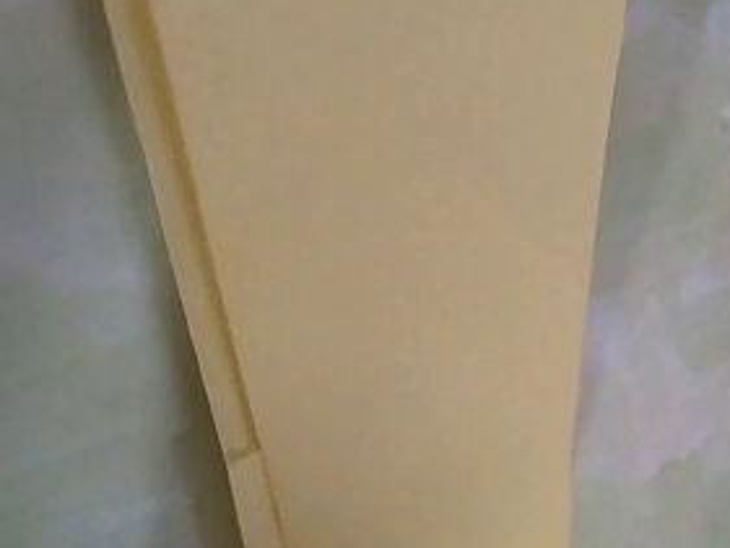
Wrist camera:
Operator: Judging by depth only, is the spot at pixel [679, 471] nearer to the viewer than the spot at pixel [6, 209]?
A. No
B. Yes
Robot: A
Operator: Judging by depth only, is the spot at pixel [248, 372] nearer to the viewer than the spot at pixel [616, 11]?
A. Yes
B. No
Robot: A
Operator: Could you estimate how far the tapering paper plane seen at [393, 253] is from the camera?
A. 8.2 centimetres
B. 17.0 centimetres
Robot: A
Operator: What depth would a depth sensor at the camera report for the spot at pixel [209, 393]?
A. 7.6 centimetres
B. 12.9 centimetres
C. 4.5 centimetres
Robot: A
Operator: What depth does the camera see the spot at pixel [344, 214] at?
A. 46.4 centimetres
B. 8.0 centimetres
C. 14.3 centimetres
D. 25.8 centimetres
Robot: B
